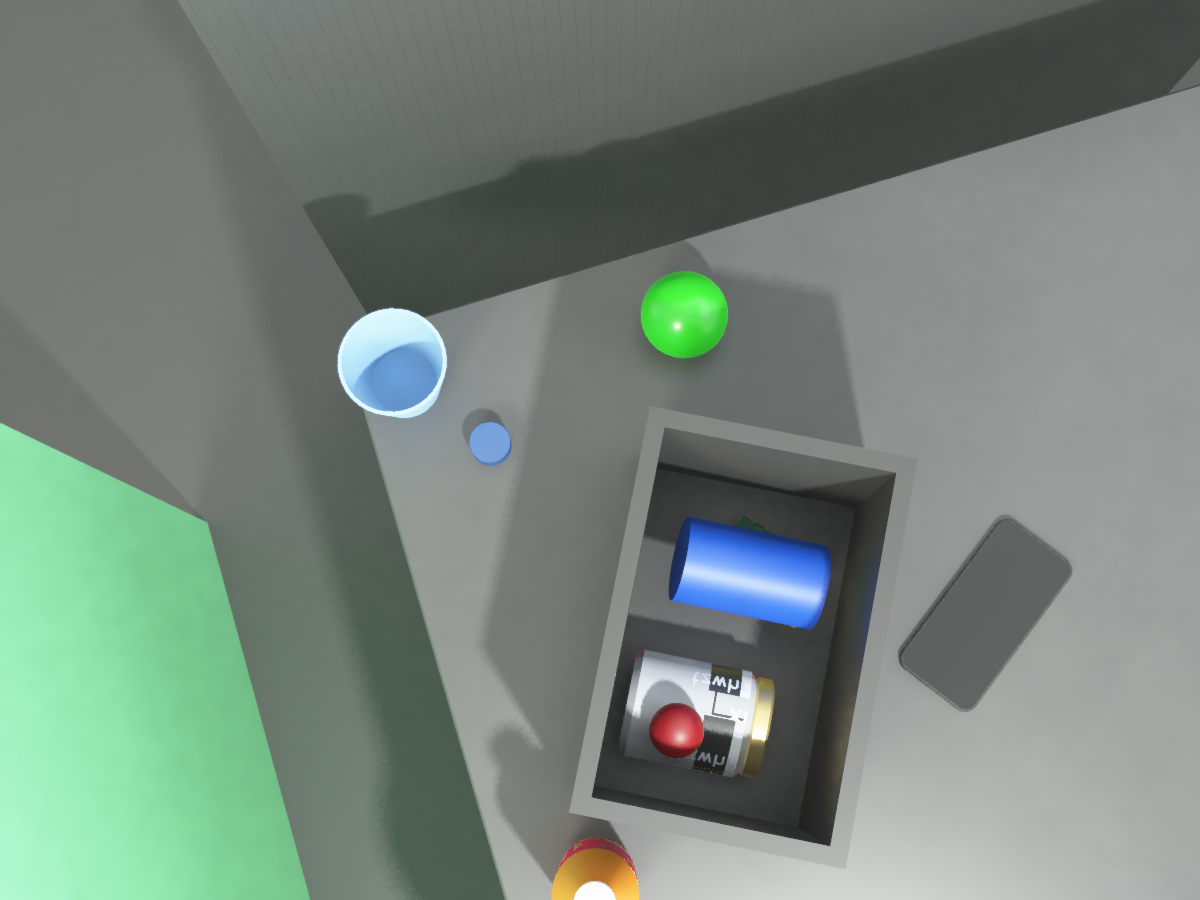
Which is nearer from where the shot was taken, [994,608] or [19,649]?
[19,649]

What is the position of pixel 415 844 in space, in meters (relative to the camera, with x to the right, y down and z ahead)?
(-0.232, 0.495, 2.192)

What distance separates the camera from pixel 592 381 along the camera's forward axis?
151.5cm

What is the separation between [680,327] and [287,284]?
98.3 cm

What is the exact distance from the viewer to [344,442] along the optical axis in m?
2.27

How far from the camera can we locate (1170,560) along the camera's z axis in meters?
1.49

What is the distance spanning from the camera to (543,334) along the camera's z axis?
4.992 feet

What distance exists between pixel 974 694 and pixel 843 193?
0.45 m

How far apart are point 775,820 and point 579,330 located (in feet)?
1.47

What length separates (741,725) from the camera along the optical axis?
1.38m

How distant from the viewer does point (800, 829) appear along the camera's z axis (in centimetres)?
142.0

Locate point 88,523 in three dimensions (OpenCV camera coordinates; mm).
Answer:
(-491, 71, 1675)

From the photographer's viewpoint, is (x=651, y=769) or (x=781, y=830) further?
(x=651, y=769)

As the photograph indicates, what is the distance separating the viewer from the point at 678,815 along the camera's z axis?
1.24 m

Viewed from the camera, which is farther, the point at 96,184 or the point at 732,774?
the point at 96,184

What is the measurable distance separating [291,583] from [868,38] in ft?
3.41

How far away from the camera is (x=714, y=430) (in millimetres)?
1285
